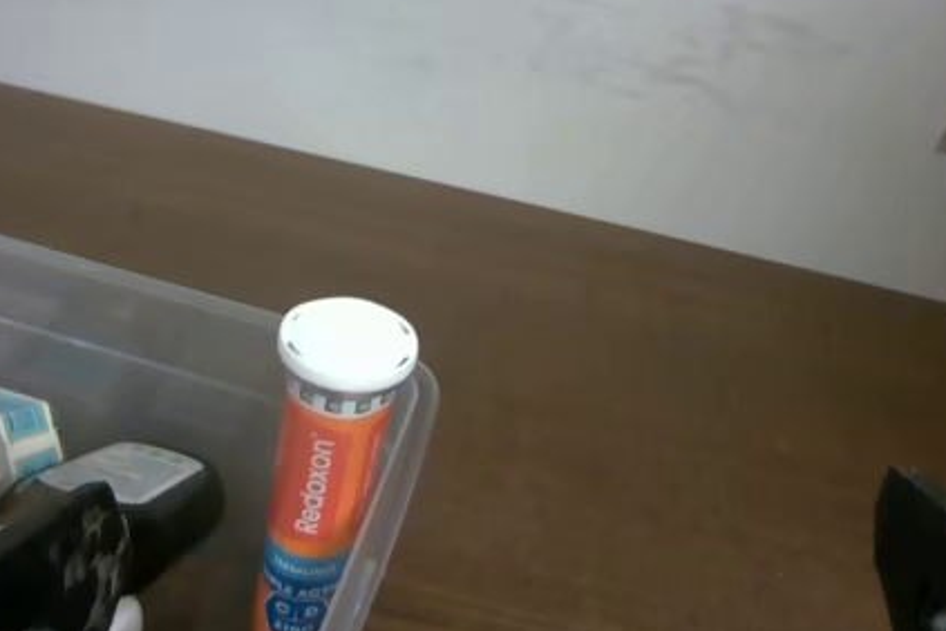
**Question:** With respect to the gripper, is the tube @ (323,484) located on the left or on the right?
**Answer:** left

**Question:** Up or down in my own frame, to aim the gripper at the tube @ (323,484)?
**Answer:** down

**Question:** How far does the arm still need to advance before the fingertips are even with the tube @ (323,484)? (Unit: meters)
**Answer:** roughly 0.073 m

